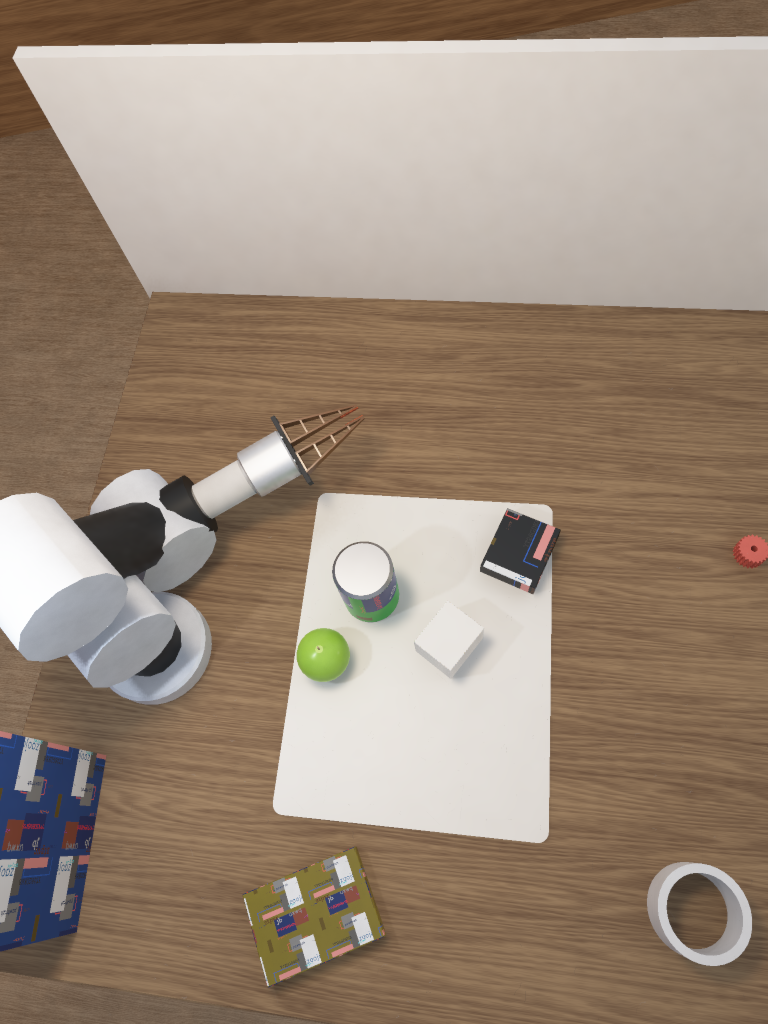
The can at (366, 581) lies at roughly 34 inches from the camera.
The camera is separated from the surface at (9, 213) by 104 inches.
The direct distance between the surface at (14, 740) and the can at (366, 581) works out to 16 inches.
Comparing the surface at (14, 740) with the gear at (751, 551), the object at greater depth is the gear at (751, 551).
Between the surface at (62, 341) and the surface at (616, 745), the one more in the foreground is the surface at (616, 745).
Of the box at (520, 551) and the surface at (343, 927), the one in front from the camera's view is the surface at (343, 927).
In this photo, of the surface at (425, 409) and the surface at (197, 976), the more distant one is the surface at (425, 409).
